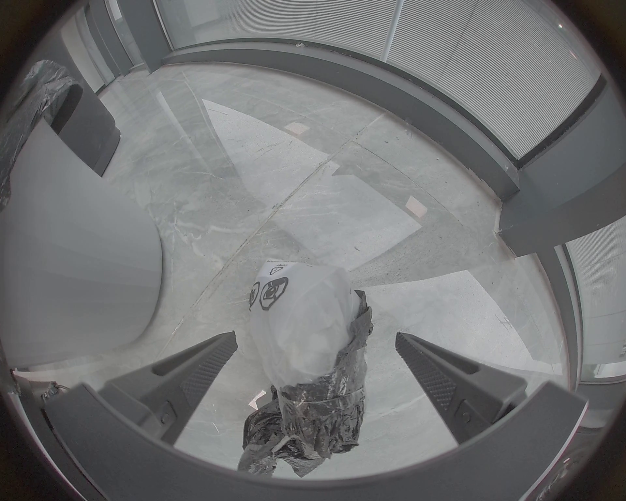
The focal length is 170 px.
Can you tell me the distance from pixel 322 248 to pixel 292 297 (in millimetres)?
89

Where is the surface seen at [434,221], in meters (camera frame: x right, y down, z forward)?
(0.148, -0.036, 0.178)

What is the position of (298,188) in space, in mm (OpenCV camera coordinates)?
(-17, -71, 183)

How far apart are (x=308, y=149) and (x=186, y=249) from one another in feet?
0.62

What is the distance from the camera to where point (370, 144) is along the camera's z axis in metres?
0.20

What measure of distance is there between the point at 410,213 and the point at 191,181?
0.916 feet

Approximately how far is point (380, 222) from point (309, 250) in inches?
3.30

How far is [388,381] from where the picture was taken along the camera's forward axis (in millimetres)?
137

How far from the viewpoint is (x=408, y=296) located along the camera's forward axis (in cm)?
15.7

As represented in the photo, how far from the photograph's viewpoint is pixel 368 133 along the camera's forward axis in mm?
209

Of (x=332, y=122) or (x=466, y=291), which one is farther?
(x=332, y=122)

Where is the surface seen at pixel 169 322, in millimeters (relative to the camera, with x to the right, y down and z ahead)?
(-159, 78, 144)

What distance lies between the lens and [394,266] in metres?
0.17

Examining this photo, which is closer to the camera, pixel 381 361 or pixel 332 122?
pixel 381 361

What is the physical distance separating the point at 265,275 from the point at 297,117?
0.778 ft

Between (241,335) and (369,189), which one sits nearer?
(241,335)

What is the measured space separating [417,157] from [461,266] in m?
0.16

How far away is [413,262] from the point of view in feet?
0.55

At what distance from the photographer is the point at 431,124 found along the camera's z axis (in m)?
0.20

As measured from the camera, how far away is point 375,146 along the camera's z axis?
0.666ft

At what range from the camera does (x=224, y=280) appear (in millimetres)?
157
